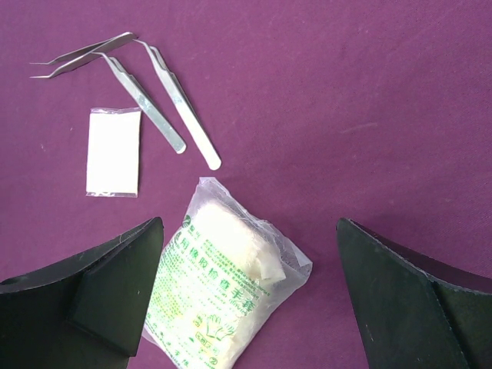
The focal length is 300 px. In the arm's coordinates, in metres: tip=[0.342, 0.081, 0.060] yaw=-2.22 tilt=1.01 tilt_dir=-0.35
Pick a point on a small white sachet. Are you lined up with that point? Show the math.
Small white sachet: at (114, 151)
Where the gripper would land, going straight down: (280, 222)
Offset right in the image ≈ -0.138 m
Offset up in the image ≈ 0.055 m
Image right, in the arm's axes = (cos(yaw), sin(yaw)) = (cos(-2.22), sin(-2.22)) = (-0.605, -0.797)
Image up, in the arm's axes = (-sin(yaw), cos(yaw)) = (0.797, -0.605)
Move = offset right × image right + offset up × image up = -0.138 × (-0.605, -0.797) + 0.055 × (0.797, -0.605) = (0.127, 0.077) m
New position = tip + move = (0.342, 0.081) + (0.127, 0.077) = (0.469, 0.158) m
Distance to move = √(0.127² + 0.077²) = 0.149 m
Lined up (within 0.02 m)? 0.149 ≥ 0.02, so no
